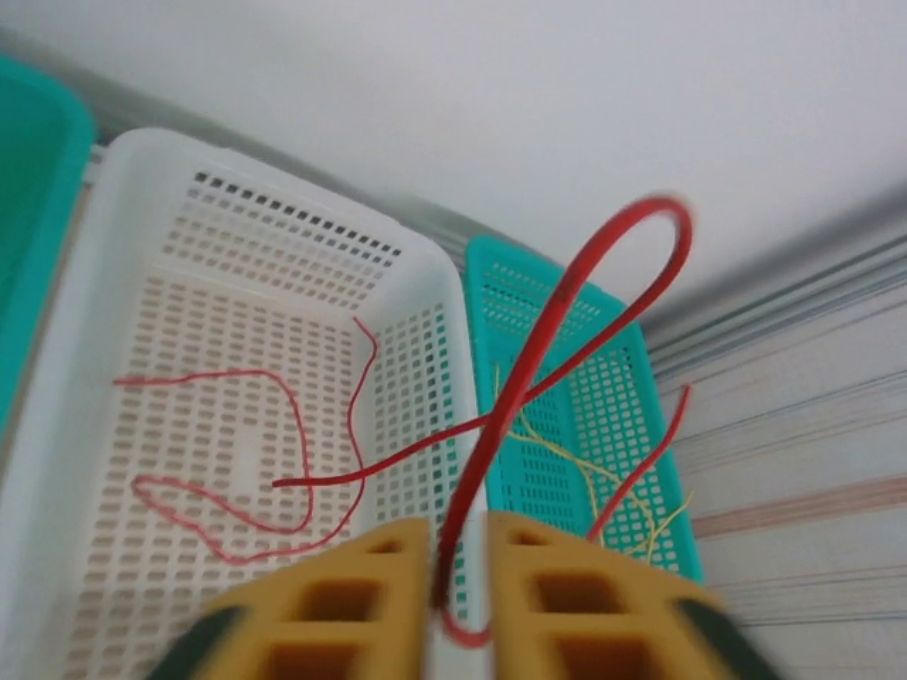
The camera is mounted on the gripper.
Query: Would moving the gripper 30 in in its pointing direction leave it still before the white basket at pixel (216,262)?
Result: no
Query: The gripper needs to line up with the white basket; what side-to-side move does that take, in inches? Digits only. Count right as positive.
Result: -7.2
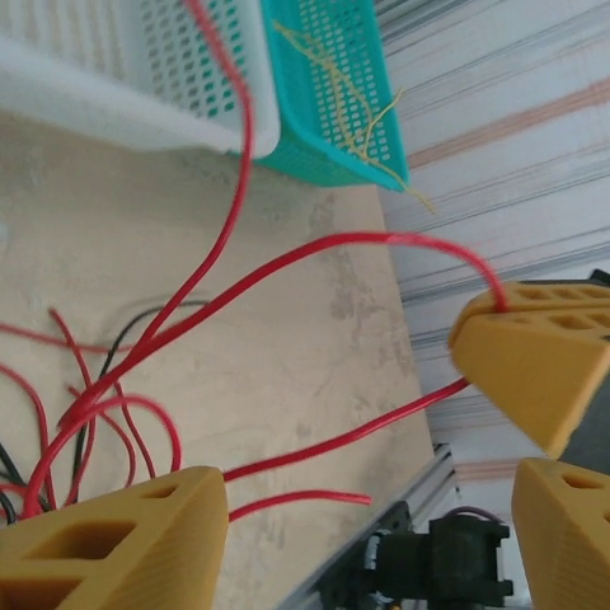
Query: Would moving the gripper 30 in in its pointing direction leave it still before the teal basket at pixel (310,153)?
Result: no
Query: The gripper needs to line up with the teal basket at pixel (310,153); what side-to-side move does that take, in inches? Digits only. Count right as positive.
Result: -1.9
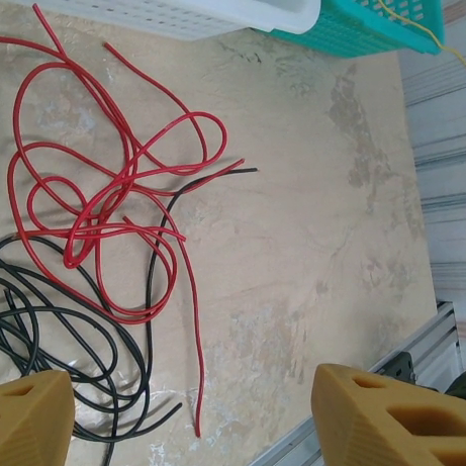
Query: Would moving the gripper 30 in in its pointing direction leave it still before the teal basket at pixel (350,37)?
Result: no
Query: The gripper needs to line up with the teal basket at pixel (350,37); what side-to-side move does that take, in inches? Digits only. Positive means right.
Result: 6.6
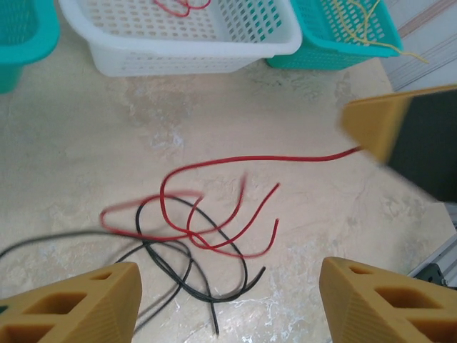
Query: Would moving the gripper 10 in in its pointing direction leave it still before the white basket at pixel (136,39)?
Result: no
Query: The gripper needs to line up with the teal basket at pixel (327,48); what side-to-side move does that take, in inches? Digits only. Count right as positive.
Result: 5.2
